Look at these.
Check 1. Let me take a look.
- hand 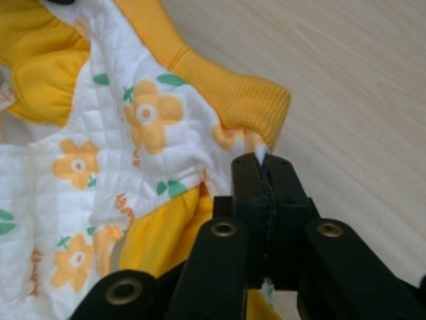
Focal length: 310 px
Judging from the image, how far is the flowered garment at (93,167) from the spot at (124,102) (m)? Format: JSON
{"answer_m": 0.072}
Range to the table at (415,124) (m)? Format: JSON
{"answer_m": 0.190}
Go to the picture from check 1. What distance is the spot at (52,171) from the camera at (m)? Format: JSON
{"answer_m": 0.178}
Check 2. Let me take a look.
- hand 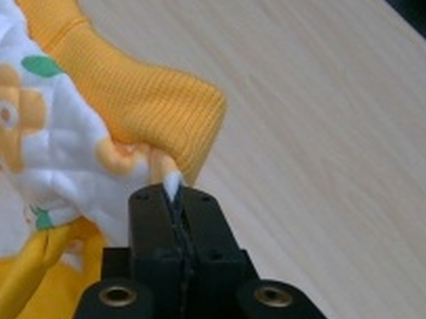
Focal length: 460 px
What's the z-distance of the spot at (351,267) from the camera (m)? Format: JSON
{"answer_m": 0.269}
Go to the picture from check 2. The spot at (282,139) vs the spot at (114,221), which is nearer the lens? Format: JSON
{"answer": "spot at (114,221)"}
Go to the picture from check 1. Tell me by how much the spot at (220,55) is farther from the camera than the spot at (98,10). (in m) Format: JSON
{"answer_m": 0.082}
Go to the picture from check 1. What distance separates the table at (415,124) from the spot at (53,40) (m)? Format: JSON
{"answer_m": 0.219}
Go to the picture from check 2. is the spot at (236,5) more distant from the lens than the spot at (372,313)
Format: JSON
{"answer": true}
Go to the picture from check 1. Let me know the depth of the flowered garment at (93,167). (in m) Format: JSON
{"answer_m": 0.175}
